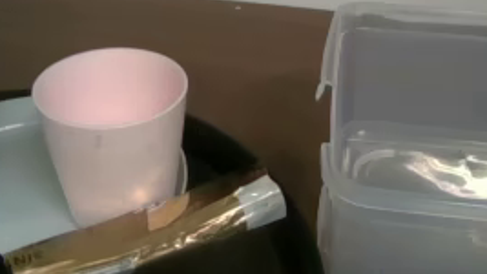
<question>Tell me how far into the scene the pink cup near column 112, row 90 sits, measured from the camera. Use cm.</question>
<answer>33.3 cm</answer>
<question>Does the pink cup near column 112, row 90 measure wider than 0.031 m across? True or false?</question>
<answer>True</answer>
